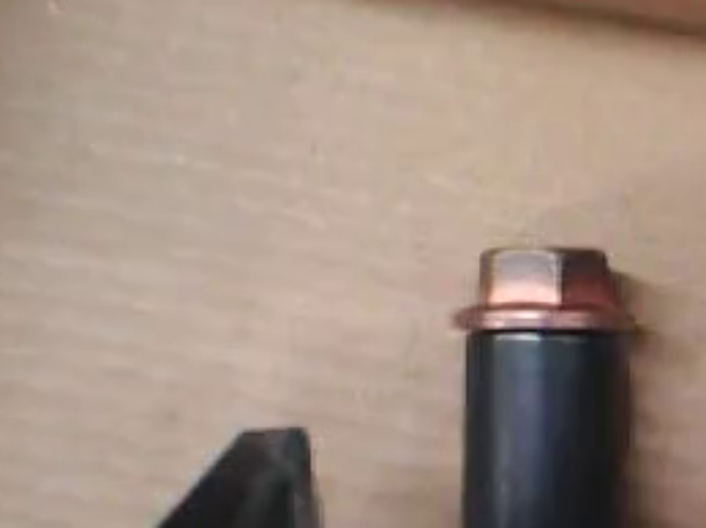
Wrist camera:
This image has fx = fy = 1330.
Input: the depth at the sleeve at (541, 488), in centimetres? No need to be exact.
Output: 15 centimetres
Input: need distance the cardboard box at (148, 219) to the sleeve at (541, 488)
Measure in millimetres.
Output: 57 millimetres
